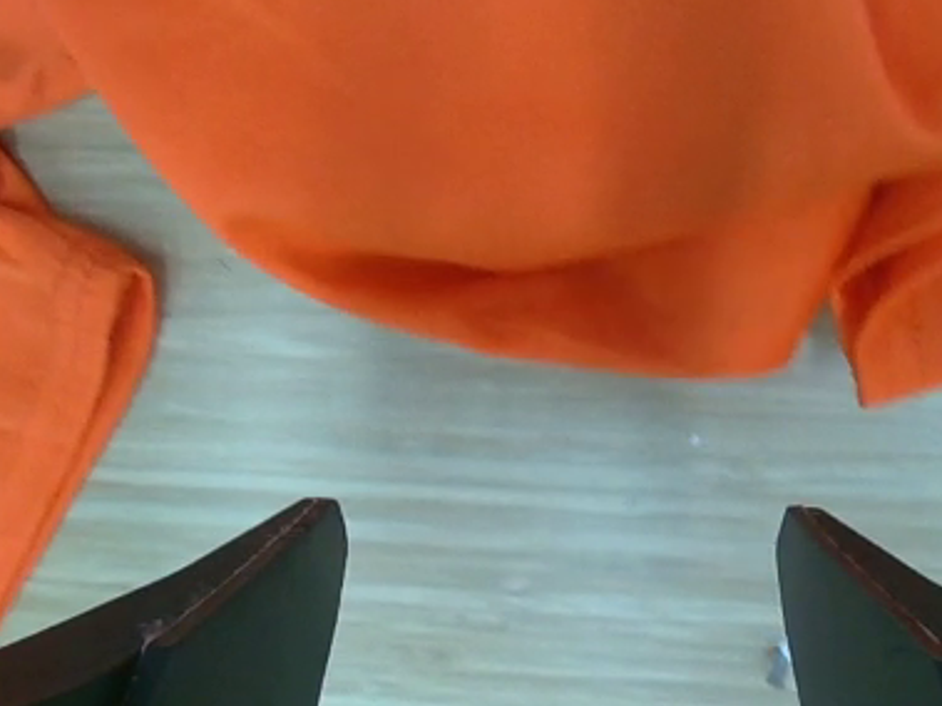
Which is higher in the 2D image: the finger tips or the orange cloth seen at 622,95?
The orange cloth seen at 622,95
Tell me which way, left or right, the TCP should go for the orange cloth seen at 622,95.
Right
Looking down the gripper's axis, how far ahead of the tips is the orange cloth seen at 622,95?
79 millimeters
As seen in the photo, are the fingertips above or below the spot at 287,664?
Above
